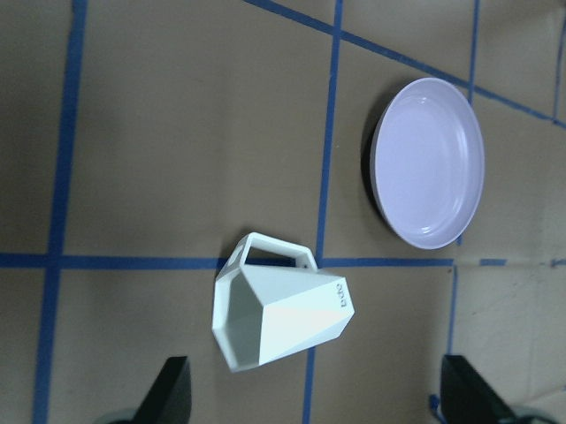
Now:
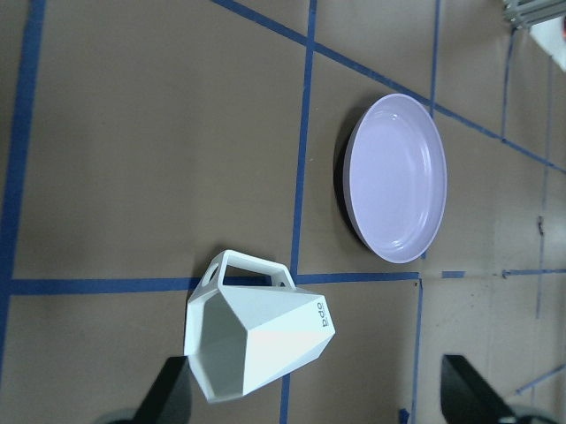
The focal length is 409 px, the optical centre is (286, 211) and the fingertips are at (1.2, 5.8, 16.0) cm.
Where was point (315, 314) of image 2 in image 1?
[333, 294]
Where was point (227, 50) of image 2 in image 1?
[254, 44]
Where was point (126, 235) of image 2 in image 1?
[160, 219]
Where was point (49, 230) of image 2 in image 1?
[93, 214]
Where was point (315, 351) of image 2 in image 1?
[334, 329]
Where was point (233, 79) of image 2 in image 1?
[259, 72]
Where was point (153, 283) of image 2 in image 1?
[184, 261]
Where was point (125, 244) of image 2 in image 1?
[159, 227]
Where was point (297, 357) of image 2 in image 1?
[315, 334]
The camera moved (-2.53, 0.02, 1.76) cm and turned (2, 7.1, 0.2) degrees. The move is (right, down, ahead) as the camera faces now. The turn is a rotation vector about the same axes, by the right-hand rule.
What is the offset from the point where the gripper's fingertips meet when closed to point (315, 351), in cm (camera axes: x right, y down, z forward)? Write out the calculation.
Match in image 1: (334, 329)
Lens distortion: small
With the camera's turn undone = (334, 329) rotated by (-2, -7.1, -0.2) degrees = (284, 344)
Disparity in x = 284 - 315 = -31 px
Pixels from centre = 284 - 286 = -2 px
Depth = (focal length * move right - pixels from centre * move ahead) / disparity = (409 * (-2.53) - (-2) * 1.76) / (-31) = (-1034.77 - (-3.52)) / (-31) = -1031.25 / (-31) = 33.3 cm
Right of the camera = (x - centre x) * depth / focal length = (315 - 286) * 33.3 / 409 = 2.4 cm
Down from the camera = (y - centre y) * depth / focal length = (351 - 211) * 33.3 / 409 = 11.4 cm
From the fingertips = (right, down, depth) - fingertips = (2.4, 11.4, 33.3) - (1.2, 5.8, 16.0) = (1.2, 5.6, 17.3) cm
Between the fingers? no
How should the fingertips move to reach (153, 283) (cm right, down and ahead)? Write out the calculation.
Match in image 1: (184, 261)
Lens distortion: small
With the camera's turn undone = (184, 261) rotated by (-2, -7.1, -0.2) degrees = (128, 278)
Disparity in x = 128 - 153 = -25 px
Pixels from centre = 128 - 286 = -158 px
Depth = (focal length * move right - pixels from centre * move ahead) / disparity = (409 * (-2.53) - (-158) * 1.76) / (-25) = (-1034.77 - (-278.08)) / (-25) = -756.69 / (-25) = 30.3 cm
Right of the camera = (x - centre x) * depth / focal length = (153 - 286) * 30.3 / 409 = -9.9 cm
Down from the camera = (y - centre y) * depth / focal length = (283 - 211) * 30.3 / 409 = 5.3 cm
From the fingertips = (right, down, depth) - fingertips = (-9.9, 5.3, 30.3) - (1.2, 5.8, 16.0) = (-11.1, -0.5, 14.3) cm
Between the fingers? no
